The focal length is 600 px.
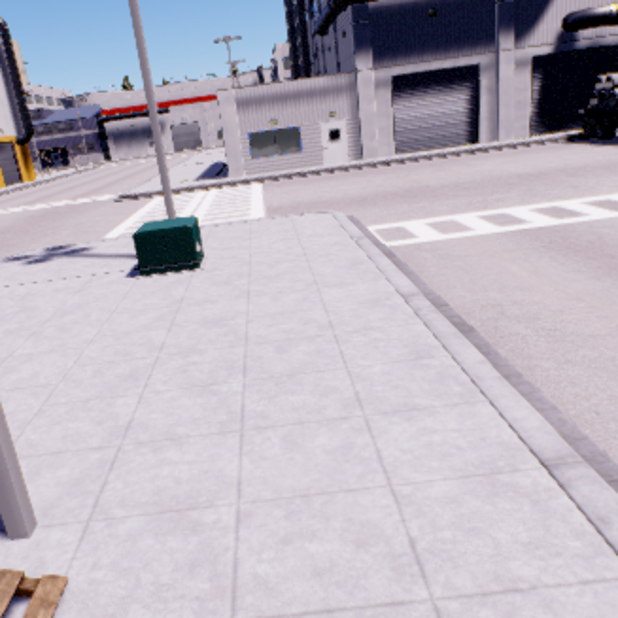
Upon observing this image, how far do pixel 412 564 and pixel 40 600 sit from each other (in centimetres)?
250

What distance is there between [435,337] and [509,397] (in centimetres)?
193

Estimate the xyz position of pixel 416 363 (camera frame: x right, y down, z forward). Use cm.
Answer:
(124, 66, 725)

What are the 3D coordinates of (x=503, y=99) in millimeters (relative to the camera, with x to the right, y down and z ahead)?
(11038, -11994, 36358)

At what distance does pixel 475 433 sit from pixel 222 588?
275 cm

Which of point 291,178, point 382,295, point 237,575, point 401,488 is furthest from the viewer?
point 291,178

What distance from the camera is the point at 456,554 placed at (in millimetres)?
4125

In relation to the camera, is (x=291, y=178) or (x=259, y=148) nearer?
(x=291, y=178)

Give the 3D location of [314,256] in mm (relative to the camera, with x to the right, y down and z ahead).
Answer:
(72, -1133, 13398)

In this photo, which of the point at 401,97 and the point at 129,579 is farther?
the point at 401,97

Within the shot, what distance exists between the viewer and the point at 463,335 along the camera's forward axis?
8499 mm

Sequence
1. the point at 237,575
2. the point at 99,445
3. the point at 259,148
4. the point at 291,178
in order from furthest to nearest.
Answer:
the point at 259,148, the point at 291,178, the point at 99,445, the point at 237,575

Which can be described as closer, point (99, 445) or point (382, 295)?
point (99, 445)

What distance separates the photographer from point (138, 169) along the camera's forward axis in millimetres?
66999

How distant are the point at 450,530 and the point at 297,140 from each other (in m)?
34.0

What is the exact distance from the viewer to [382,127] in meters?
36.4

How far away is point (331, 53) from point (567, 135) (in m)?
18.9

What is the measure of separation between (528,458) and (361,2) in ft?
110

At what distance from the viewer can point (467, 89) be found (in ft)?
120

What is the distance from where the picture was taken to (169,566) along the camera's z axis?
4224 mm

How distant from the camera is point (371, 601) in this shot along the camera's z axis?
3774 mm

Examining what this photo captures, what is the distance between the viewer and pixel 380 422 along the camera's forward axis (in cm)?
597

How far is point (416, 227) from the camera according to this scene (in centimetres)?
1649
